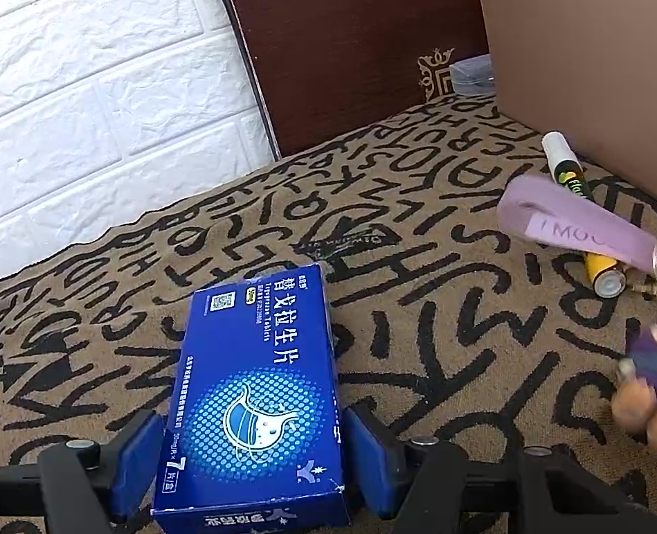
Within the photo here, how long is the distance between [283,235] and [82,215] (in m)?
0.199

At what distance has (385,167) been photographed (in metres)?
0.310

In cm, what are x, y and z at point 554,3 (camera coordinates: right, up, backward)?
(15.1, 17.1, -28.5)

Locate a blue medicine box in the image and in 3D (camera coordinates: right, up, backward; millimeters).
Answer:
(259, 377), at (-20, -32, -150)

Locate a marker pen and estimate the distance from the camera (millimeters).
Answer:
(572, 176), 255 millimeters

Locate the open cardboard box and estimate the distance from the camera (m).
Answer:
(619, 81), 0.262 m

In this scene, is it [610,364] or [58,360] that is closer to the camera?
[610,364]

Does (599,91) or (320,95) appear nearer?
(599,91)

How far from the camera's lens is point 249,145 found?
0.414m

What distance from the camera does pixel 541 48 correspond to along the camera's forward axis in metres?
0.322

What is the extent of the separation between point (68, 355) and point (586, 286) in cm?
21.6

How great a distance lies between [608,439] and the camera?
0.405ft

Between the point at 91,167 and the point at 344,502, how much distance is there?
0.333 metres

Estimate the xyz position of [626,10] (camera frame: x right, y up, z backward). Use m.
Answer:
(0.169, 0.143, -0.230)

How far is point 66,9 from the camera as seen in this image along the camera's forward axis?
0.313 metres

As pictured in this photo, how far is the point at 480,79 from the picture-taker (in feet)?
1.425

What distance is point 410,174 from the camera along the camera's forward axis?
0.294m

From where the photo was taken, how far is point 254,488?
0.118 meters

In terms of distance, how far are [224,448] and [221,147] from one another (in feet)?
1.034

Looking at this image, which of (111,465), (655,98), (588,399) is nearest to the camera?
(111,465)
